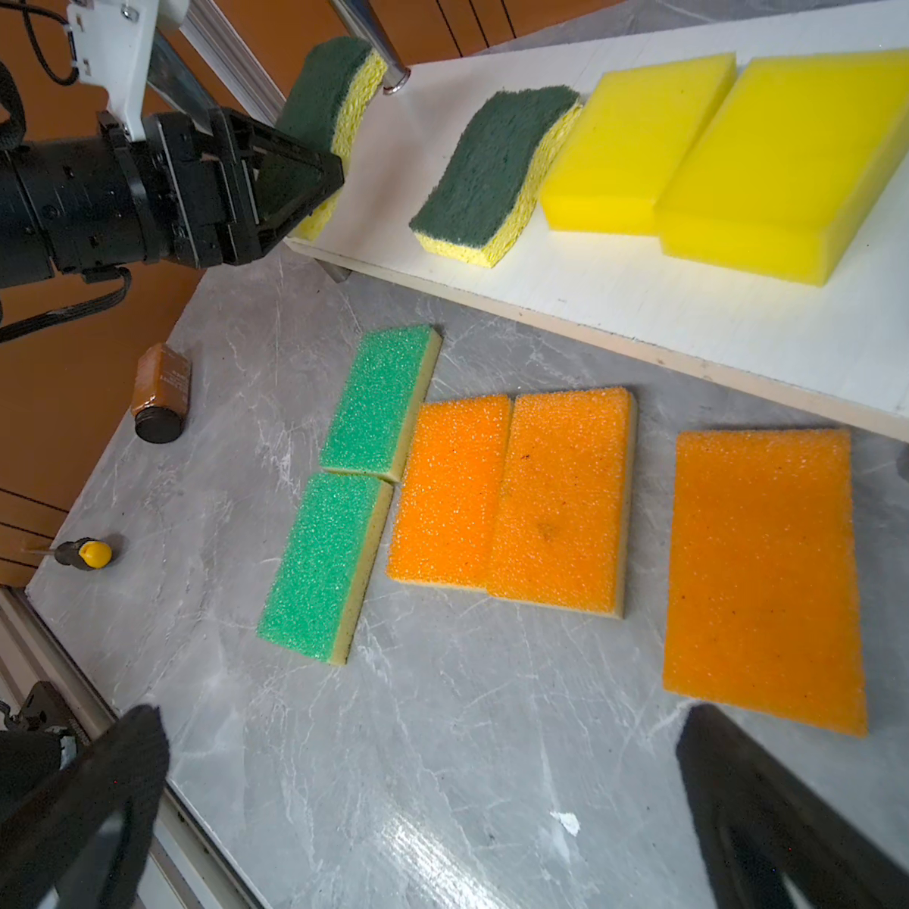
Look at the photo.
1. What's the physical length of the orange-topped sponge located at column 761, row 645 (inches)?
4.4 in.
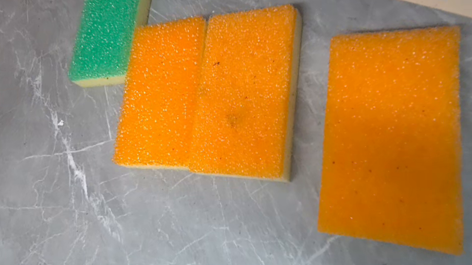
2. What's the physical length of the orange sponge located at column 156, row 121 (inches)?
4.5 in.
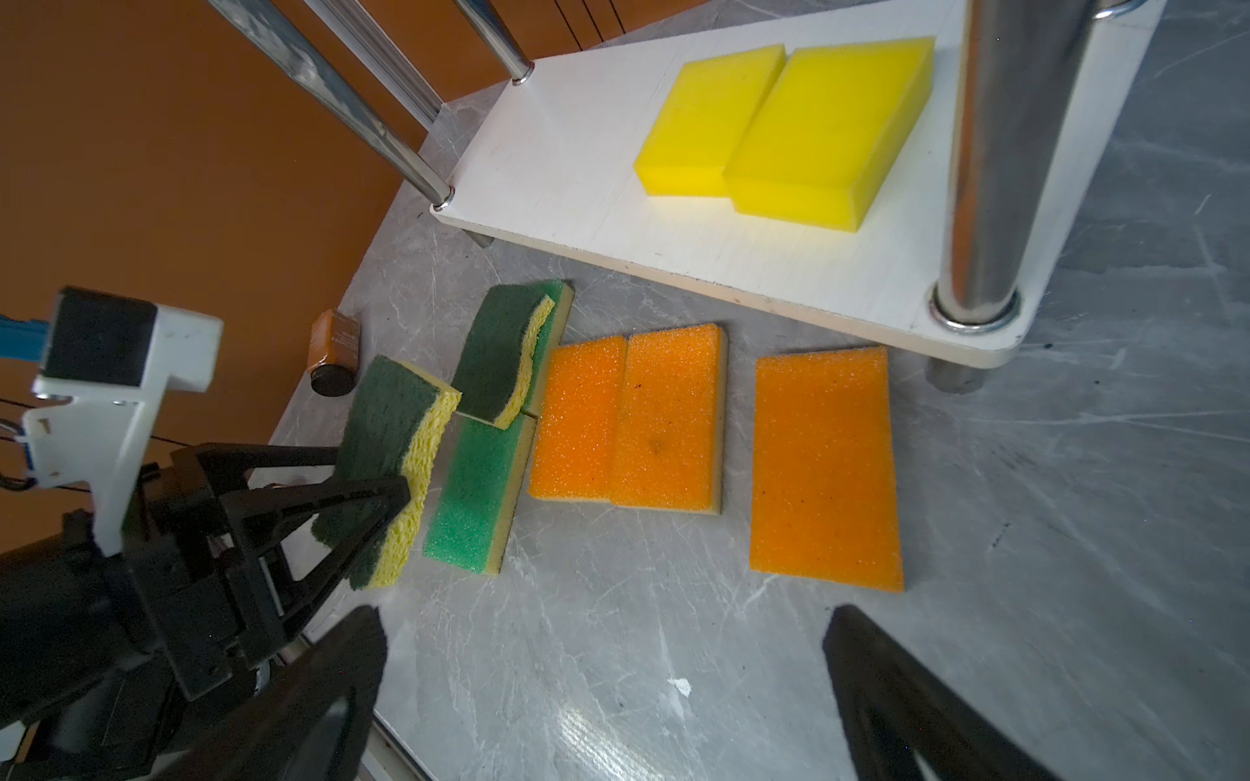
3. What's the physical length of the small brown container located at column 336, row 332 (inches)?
4.4 in.
